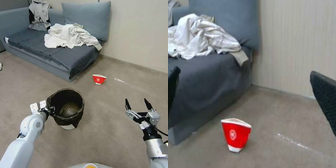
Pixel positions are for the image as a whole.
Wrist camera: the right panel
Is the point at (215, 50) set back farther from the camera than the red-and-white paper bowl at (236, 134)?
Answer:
Yes.
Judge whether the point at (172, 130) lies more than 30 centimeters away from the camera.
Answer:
Yes.
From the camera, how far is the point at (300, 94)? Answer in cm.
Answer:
Approximately 115.4 centimeters.
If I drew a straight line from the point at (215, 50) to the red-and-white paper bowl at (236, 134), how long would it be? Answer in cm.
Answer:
Approximately 48.8 centimeters.
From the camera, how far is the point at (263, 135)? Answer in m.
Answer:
Approximately 0.816 meters.
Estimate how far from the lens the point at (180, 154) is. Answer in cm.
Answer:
Approximately 71.7 centimeters.
